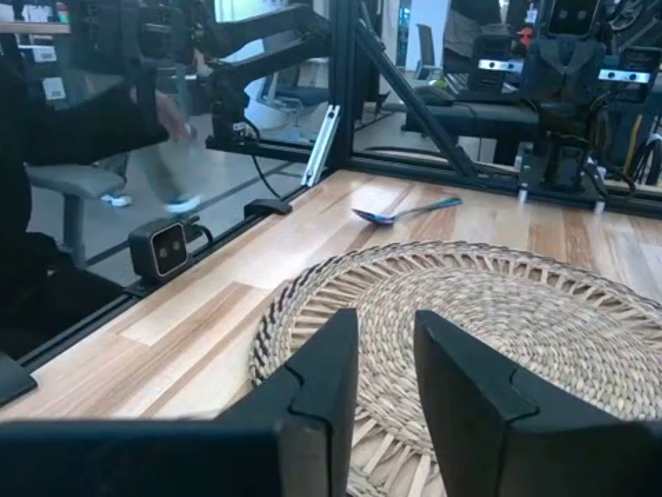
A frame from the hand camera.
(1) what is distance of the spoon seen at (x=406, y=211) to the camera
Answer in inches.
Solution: Maybe 24.1in.
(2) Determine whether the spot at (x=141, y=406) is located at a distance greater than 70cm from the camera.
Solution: No.
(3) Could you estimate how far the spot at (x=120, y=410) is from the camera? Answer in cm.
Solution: Somewhere near 29.3cm.
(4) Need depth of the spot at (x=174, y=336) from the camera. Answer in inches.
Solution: Approximately 14.4in.
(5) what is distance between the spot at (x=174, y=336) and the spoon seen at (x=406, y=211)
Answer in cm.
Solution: Around 36.0cm, point to point.
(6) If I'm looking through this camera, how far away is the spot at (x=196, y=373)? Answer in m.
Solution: Roughly 0.326m from the viewpoint.
